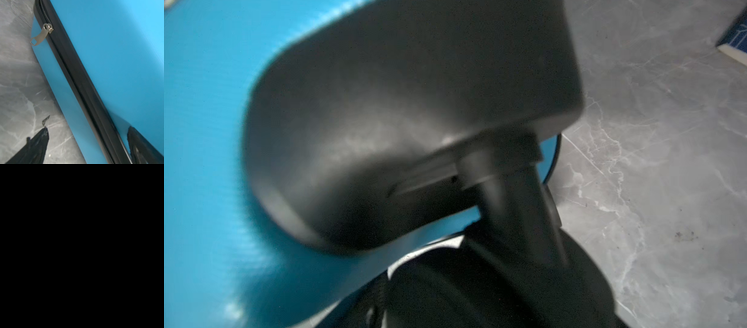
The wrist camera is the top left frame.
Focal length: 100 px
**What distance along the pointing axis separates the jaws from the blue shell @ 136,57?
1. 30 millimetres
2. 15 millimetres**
2.

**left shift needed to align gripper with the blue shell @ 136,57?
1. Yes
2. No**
2.

